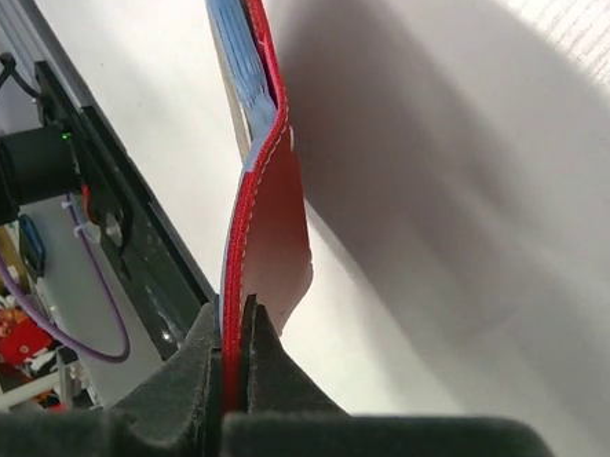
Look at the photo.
[INFO] estimated depth of the spot at pixel (318, 19): 20cm
[INFO] sensor-to-spot at pixel (376, 336) distance: 23cm
[INFO] camera range to the spot at pixel (7, 112): 69cm
[INFO] the spot at pixel (313, 240) camera distance: 24cm
[INFO] the spot at pixel (208, 240) range from camera: 33cm
[INFO] the spot at pixel (105, 392) distance from viewpoint: 74cm
[INFO] camera range to the spot at pixel (132, 54): 33cm
